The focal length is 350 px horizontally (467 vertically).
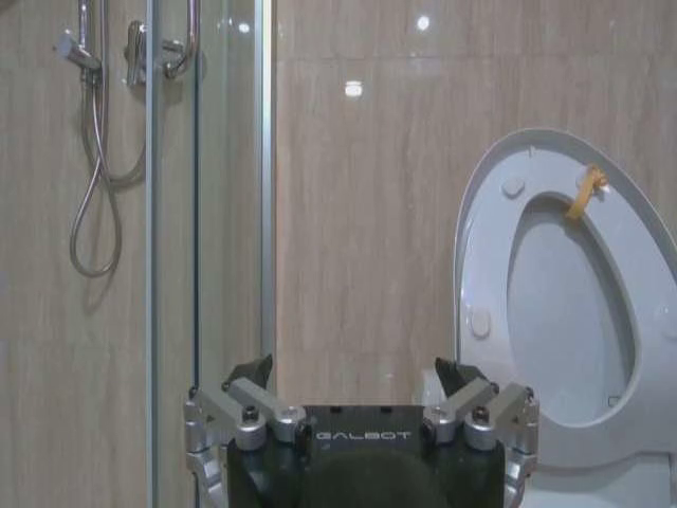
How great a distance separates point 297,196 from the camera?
3.070 feet

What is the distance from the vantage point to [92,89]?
938mm

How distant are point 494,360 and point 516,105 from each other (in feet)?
1.900

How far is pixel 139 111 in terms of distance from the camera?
95.7 cm

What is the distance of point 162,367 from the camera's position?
483 millimetres

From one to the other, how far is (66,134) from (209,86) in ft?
2.226

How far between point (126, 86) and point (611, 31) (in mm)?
1312

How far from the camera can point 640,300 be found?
21.76 inches

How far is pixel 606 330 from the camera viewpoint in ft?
1.867

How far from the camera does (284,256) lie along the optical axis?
3.059 feet

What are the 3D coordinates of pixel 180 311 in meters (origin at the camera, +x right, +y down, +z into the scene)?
(-0.236, 0.062, 0.506)

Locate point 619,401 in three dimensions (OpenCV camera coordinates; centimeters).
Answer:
(42.8, 16.8, 52.1)

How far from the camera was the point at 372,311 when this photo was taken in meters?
0.898

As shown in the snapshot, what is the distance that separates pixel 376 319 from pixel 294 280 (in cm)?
22.9

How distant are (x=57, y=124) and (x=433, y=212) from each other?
108.2 cm

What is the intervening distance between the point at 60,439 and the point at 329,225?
87.2 cm

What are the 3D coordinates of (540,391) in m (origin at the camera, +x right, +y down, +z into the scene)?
(0.335, 0.170, 0.571)

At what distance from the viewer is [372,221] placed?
2.995 ft
